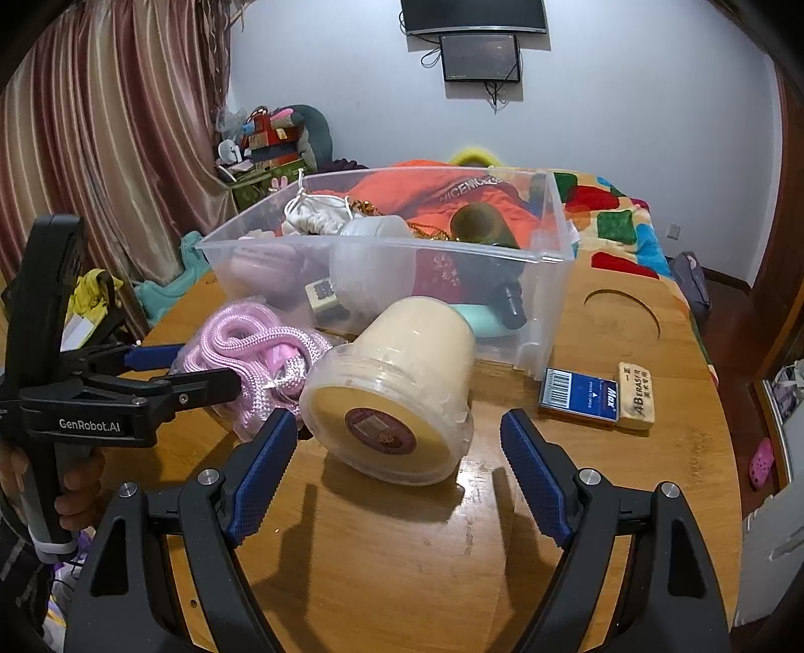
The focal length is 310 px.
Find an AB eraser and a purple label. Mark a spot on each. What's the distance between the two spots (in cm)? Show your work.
AB eraser: pixel (637, 413), depth ≈ 12.4 cm
Purple label: pixel (381, 431), depth ≈ 10.8 cm
Offset in the image plane ≈ 13.4 cm
Depth offset = 12.4 − 10.8 = 1.6 cm
Total distance = √(offset in the image plane² + depth offset²) = √(13.4² + 1.6²) = 13.5 cm
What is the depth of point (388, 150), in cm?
161.8
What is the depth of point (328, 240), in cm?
15.5
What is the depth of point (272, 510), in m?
0.126
